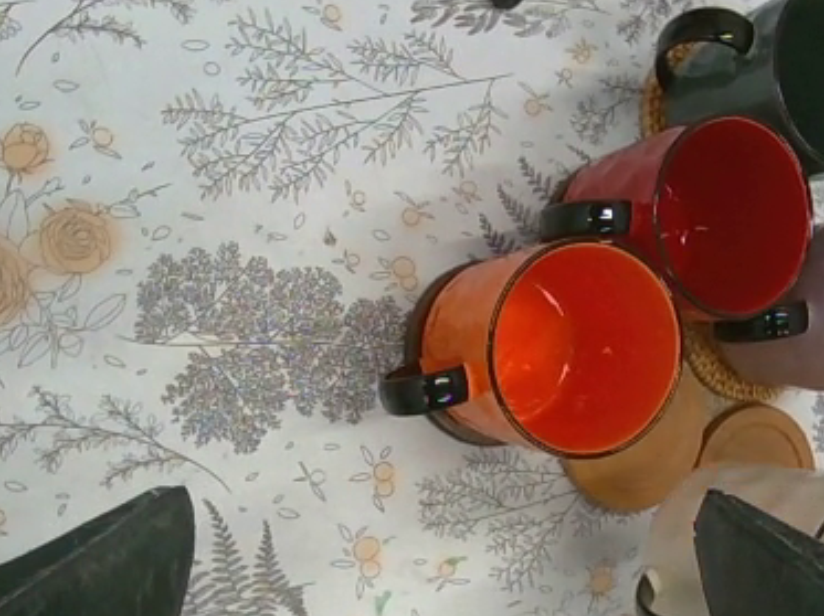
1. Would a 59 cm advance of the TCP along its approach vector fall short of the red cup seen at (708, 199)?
No
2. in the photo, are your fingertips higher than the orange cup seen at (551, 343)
No
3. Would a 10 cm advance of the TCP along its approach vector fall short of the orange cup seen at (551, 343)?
Yes
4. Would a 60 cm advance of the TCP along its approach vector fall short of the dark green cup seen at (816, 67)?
No
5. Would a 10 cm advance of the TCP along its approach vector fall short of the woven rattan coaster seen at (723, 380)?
Yes
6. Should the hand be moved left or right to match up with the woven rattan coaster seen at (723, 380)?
Right
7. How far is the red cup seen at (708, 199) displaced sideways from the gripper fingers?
12.6 cm right
